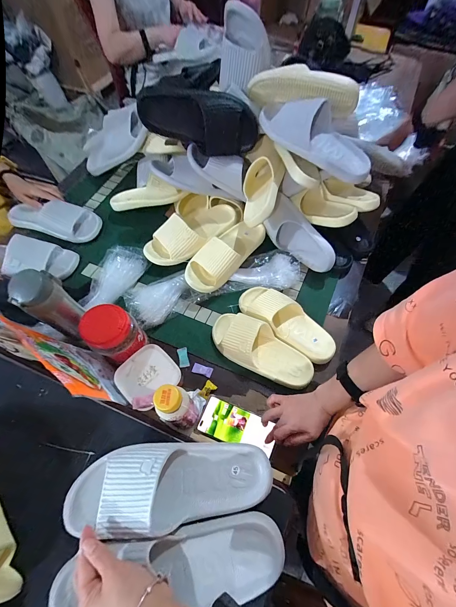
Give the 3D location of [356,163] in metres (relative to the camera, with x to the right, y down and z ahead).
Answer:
(0.286, -0.302, 0.587)

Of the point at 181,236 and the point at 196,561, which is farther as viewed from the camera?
the point at 181,236

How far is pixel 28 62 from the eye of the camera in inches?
77.67

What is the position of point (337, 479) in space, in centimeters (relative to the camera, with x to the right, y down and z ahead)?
(13.8, 22.3, 29.6)

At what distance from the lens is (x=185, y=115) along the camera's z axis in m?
0.621

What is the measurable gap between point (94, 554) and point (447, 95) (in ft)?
3.721

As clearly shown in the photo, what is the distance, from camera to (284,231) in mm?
684

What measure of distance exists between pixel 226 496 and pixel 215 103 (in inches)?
29.60

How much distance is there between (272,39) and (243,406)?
5.451ft

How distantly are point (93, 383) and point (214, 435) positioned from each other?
249 mm

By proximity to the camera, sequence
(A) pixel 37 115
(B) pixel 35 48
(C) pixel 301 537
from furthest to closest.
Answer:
1. (B) pixel 35 48
2. (A) pixel 37 115
3. (C) pixel 301 537

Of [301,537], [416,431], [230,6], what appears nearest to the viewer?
[416,431]

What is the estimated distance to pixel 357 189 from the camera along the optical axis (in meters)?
0.703

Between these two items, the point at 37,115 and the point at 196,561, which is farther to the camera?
the point at 37,115

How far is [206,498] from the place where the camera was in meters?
0.359

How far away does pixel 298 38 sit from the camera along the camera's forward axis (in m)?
1.218

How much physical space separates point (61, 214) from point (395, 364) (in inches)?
33.57

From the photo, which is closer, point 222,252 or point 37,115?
point 222,252

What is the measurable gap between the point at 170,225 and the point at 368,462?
650mm

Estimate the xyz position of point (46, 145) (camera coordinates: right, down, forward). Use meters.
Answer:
(-0.690, -0.593, 1.112)

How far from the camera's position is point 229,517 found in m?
0.341

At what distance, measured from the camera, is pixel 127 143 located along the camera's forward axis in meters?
0.808

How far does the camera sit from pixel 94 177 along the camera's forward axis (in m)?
0.909
